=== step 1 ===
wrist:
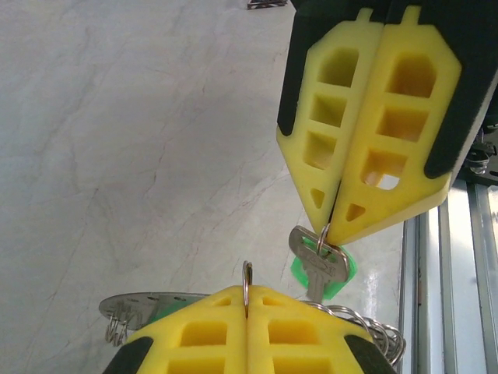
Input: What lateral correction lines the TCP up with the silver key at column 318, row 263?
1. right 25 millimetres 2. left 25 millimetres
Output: 1.
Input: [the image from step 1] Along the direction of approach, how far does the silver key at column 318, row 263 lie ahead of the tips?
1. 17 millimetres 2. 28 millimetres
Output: 1.
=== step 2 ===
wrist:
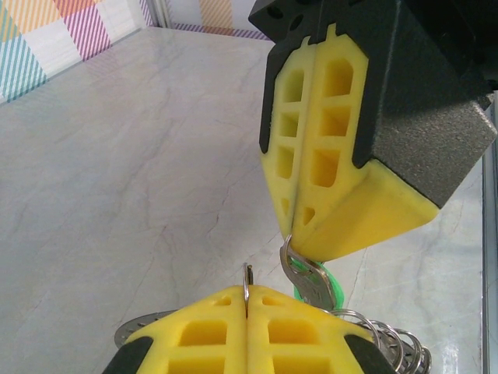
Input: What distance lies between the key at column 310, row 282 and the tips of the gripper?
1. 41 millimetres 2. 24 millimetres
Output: 2.
